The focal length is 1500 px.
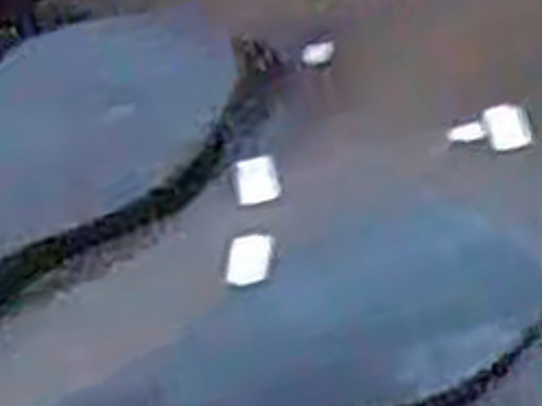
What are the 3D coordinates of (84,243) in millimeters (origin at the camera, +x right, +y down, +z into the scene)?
(-84, 19, 687)

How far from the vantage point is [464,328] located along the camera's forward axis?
2.091 feet

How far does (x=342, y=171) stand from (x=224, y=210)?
0.06 meters

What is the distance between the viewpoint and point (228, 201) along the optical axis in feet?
2.29

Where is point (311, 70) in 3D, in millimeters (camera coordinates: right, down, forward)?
(20, -64, 728)

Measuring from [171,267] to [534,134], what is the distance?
17.8cm

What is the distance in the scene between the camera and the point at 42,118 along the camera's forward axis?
2.337 ft

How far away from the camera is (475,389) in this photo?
0.62m

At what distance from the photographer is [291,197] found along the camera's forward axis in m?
0.70

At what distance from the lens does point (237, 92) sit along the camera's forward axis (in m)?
0.72

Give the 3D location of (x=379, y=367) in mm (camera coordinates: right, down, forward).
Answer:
(46, 70, 636)

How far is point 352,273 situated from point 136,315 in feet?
0.32

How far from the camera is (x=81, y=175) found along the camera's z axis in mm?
703

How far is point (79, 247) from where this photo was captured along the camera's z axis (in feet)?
2.25

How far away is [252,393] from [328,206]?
103mm

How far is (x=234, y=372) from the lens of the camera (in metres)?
0.65
